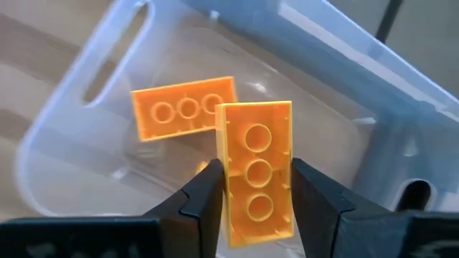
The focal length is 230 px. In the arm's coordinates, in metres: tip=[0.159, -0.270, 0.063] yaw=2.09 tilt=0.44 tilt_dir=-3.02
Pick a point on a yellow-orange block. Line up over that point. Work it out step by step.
Yellow-orange block: pixel (252, 124)
Where the gripper would land: (256, 169)
Gap right in the image ≈ -0.005 m
Gap up in the image ≈ 0.020 m
Image right, in the arm's axes = (cos(yaw), sin(yaw)) = (cos(2.09), sin(2.09)) = (-0.496, 0.868)
Image up, in the arm's axes = (-sin(yaw), cos(yaw)) = (-0.868, -0.496)
Move = gap right × image right + gap up × image up = -0.005 × (-0.496, 0.868) + 0.020 × (-0.868, -0.496) = (-0.015, -0.014) m
Target = tip + move = (0.159, -0.270) + (-0.015, -0.014) = (0.144, -0.284) m
Distance to move = √((-0.015)² + (-0.014)²) = 0.021 m
Lined up to begin with (within 0.02 m)? 0.021 ≥ 0.02, so no
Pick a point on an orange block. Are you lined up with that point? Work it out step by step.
Orange block: pixel (174, 107)
Where the gripper would land: (256, 169)
Gap right in the image ≈ -0.041 m
Gap up in the image ≈ 0.034 m
Image right, in the arm's axes = (cos(yaw), sin(yaw)) = (cos(2.09), sin(2.09)) = (-0.496, 0.868)
Image up, in the arm's axes = (-sin(yaw), cos(yaw)) = (-0.868, -0.496)
Move = gap right × image right + gap up × image up = -0.041 × (-0.496, 0.868) + 0.034 × (-0.868, -0.496) = (-0.009, -0.052) m
Target = tip + move = (0.159, -0.270) + (-0.009, -0.052) = (0.150, -0.322) m
Distance to move = √((-0.009)² + (-0.052)²) = 0.053 m
Lined up (within 0.02 m)? 0.053 ≥ 0.02, so no
